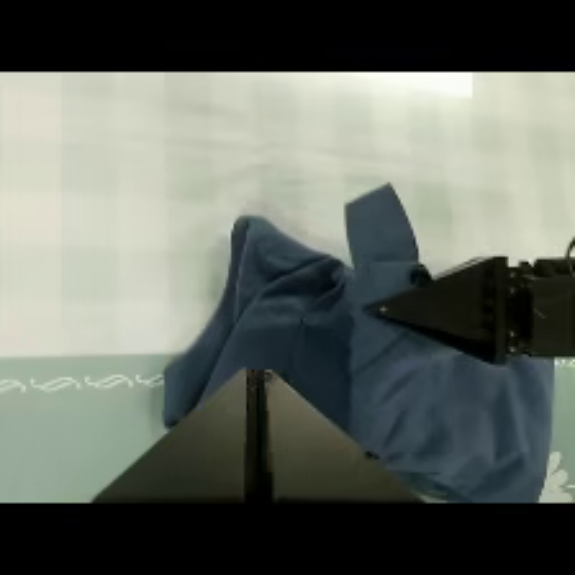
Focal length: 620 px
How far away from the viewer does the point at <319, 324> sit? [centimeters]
about 46.7 cm
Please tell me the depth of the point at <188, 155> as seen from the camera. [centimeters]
about 48.2 cm
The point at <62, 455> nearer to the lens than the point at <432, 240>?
yes
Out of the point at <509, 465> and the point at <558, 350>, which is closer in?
the point at <558, 350>
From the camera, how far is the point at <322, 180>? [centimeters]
about 52.7 cm
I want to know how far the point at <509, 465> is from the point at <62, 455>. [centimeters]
about 35.1 cm
